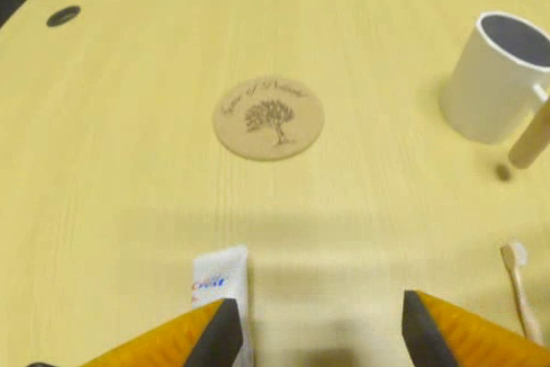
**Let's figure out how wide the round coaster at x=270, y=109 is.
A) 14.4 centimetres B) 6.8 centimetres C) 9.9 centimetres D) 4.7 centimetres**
C)

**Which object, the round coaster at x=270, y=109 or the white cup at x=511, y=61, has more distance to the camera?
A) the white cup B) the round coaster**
B)

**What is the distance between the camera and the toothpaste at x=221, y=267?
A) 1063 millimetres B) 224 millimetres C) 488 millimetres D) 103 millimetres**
B)

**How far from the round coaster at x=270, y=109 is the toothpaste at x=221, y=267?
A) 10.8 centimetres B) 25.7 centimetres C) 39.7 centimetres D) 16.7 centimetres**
D)

